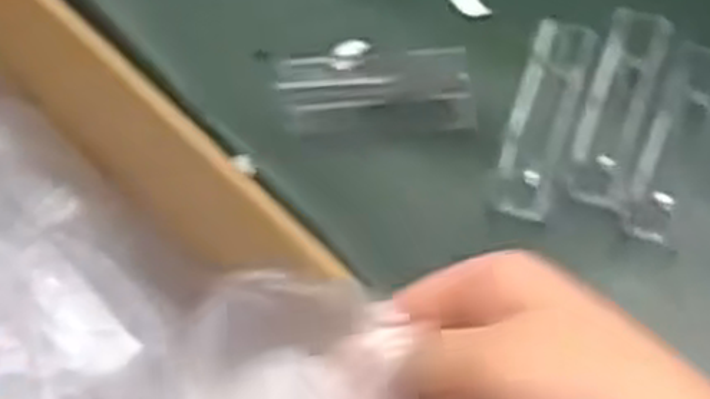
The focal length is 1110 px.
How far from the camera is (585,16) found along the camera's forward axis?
23.55 inches

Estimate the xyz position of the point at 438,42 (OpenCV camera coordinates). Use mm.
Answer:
(46, -86, 602)

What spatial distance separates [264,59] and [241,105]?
30 millimetres

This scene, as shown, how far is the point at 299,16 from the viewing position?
0.621 meters

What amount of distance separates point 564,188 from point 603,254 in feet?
0.120

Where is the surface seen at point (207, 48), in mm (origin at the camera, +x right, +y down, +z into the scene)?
(-80, -84, 622)

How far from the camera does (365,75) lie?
59.6 cm

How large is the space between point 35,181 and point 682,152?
362 mm

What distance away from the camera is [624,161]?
0.531 metres

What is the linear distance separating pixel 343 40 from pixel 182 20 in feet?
0.310

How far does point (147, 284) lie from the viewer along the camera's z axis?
61.9 cm

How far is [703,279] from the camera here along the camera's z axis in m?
0.515

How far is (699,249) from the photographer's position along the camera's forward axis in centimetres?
52.2

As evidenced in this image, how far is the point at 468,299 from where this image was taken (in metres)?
0.358

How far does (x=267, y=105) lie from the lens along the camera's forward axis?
0.598m

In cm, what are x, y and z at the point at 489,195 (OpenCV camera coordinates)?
(6.7, -0.2, 54.4)
